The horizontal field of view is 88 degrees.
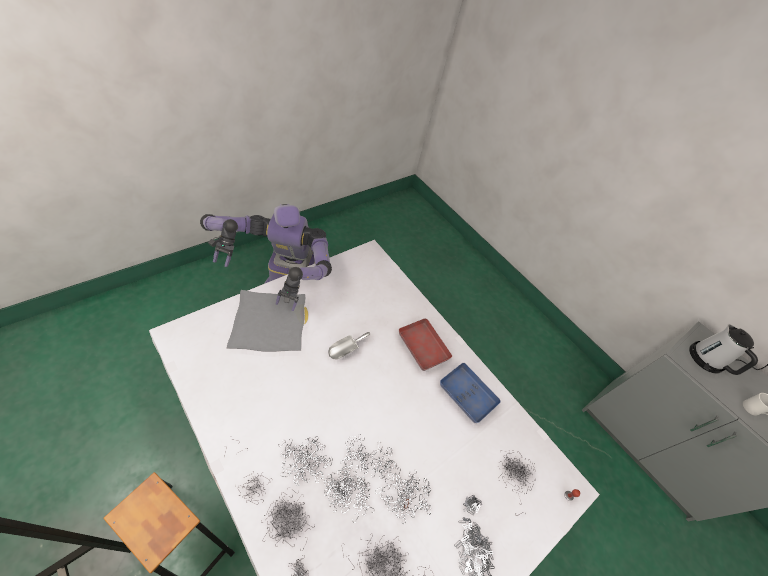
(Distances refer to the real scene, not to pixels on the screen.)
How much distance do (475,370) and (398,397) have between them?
40.9 centimetres

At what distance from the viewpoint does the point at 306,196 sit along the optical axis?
3145 millimetres

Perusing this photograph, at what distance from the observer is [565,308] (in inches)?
117.70

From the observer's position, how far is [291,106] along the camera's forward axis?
2500 mm

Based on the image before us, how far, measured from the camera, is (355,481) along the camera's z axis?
1510 millimetres

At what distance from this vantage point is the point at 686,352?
210.2 cm

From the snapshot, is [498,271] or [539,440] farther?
[498,271]

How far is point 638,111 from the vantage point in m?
2.116

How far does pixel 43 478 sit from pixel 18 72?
186.6cm

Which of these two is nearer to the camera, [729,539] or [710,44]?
[710,44]

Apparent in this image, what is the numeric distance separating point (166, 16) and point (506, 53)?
196.8 centimetres

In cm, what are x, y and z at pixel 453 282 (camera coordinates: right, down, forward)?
(56.1, -4.4, 321.3)

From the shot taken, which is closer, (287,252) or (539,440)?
(539,440)

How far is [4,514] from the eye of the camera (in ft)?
6.095

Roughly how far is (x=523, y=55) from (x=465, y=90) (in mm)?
531

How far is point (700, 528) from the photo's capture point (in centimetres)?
234.6

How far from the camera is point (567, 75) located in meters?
2.336

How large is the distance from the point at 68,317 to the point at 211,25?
1.936m

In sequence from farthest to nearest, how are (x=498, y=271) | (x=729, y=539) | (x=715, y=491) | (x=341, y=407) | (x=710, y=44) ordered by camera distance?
(x=498, y=271) > (x=729, y=539) > (x=715, y=491) > (x=710, y=44) > (x=341, y=407)

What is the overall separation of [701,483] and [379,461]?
189.3 centimetres

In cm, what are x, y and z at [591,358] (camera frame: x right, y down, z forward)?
(154.2, 52.4, 296.0)

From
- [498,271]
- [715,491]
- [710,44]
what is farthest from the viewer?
[498,271]

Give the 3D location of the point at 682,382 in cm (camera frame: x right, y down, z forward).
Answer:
(153.2, 48.5, 204.3)
